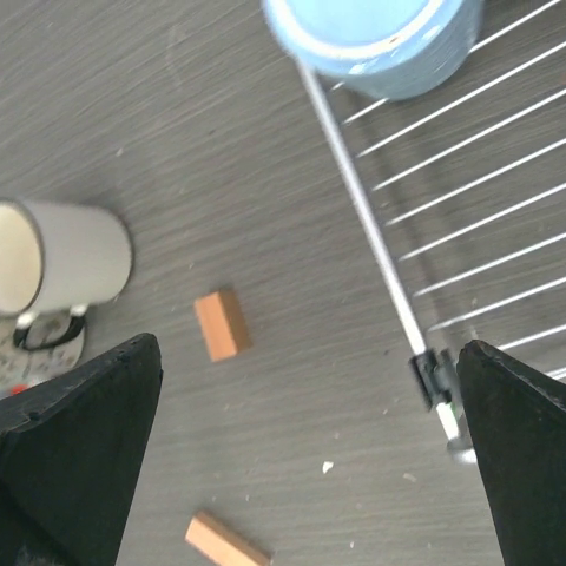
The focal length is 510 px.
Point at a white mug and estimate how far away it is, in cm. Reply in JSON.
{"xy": [47, 248], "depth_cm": 36.6}
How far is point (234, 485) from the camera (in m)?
0.431
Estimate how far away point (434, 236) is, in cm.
34.8
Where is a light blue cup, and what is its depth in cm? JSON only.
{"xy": [388, 46], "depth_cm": 22.4}
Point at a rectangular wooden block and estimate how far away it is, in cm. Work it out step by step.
Position in the image: (218, 307)
Edges: (213, 294), (233, 355)
Span in the image = √((233 - 213)² + (355 - 294)²) = 64 px
Real span ≈ 5.0 cm
Depth = focal length × real span / span in the image = 510 × 5.0 / 64 = 39.8 cm
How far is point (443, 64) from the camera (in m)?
0.261
